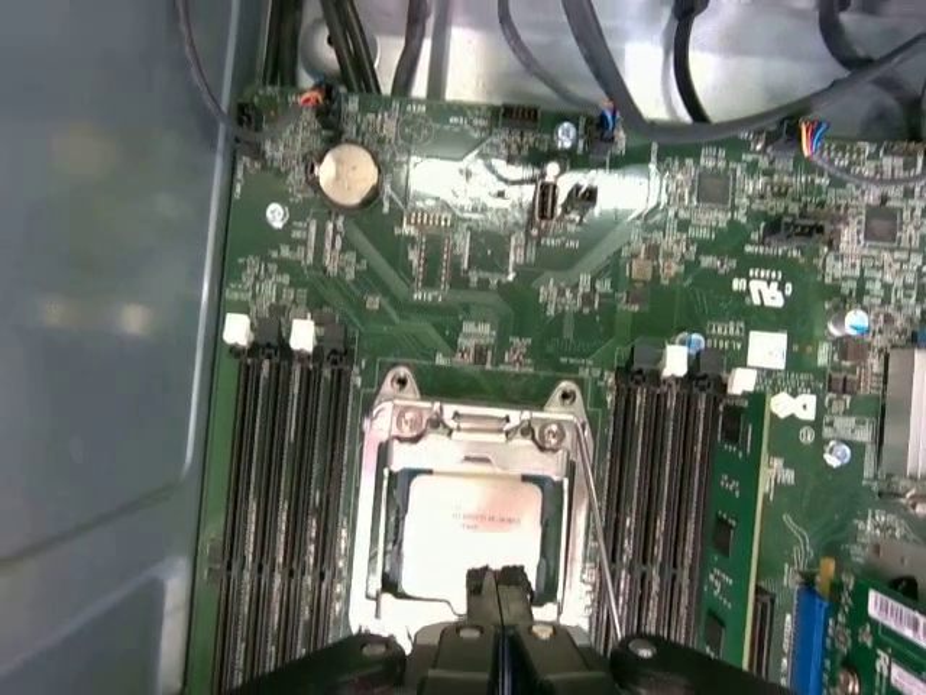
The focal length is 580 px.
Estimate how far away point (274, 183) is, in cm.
19.3
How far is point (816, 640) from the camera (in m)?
0.181
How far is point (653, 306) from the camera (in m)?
0.193
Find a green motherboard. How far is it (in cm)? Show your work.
Pixel: (478, 254)
Endpoints: (213, 393), (883, 393)
Size in pixels = 883 - 213 = 670 px
Physical size ≈ 22.4 cm
Distance = focal length × physical size / size in pixels = 580 × 22.4 / 670 = 19.4 cm
